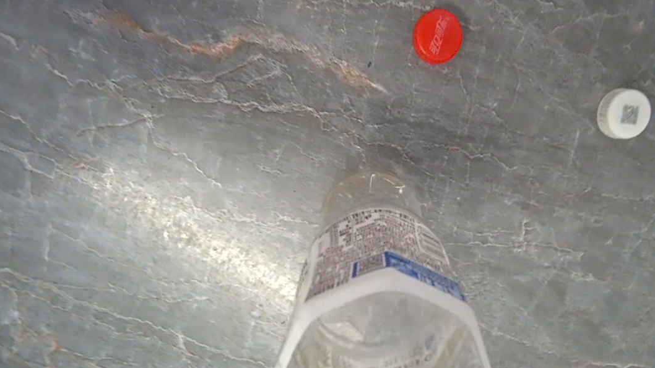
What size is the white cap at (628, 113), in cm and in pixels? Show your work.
Physical size: about 3.2 cm
Edges: (597, 113), (650, 113)
Apparent size = 650 - 597 = 53 px
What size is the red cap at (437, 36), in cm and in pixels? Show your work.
Physical size: about 3.0 cm
Edges: (413, 36), (462, 36)
Apparent size = 462 - 413 = 49 px
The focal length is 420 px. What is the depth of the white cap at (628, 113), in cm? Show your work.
Distance = focal length * physical size / apparent size = 420 * 3.2 / 53 = 25.4 cm
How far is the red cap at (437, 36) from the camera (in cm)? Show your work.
Distance = focal length * physical size / apparent size = 420 * 3.0 / 49 = 25.7 cm
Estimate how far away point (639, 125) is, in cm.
26.6
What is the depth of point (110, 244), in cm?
27.1
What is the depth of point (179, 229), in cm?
27.2
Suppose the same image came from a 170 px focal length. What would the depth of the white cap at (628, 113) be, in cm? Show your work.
Distance = focal length * physical size / apparent size = 170 * 3.2 / 53 = 10.3 cm
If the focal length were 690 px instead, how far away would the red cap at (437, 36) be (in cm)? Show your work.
Distance = focal length * physical size / apparent size = 690 * 3.0 / 49 = 42.2 cm
